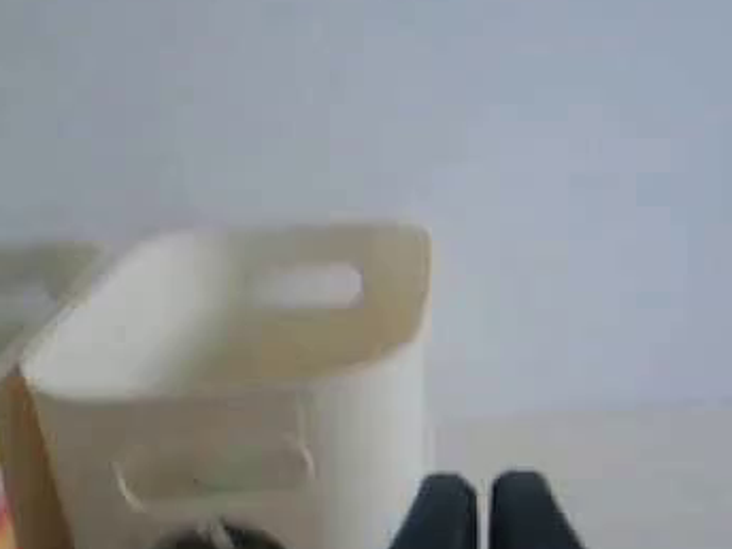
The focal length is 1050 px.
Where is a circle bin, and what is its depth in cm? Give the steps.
Pixel: (245, 435)
Opposite edges: (47, 453), (428, 453)
Size in the image = 428 - 47 = 381 px
Physical size ~ 16.5 cm
Depth = focal length * physical size / size in the image = 1050 * 16.5 / 381 = 45.5 cm
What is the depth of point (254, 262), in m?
0.661
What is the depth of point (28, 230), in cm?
66.0
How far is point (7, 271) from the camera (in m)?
0.662
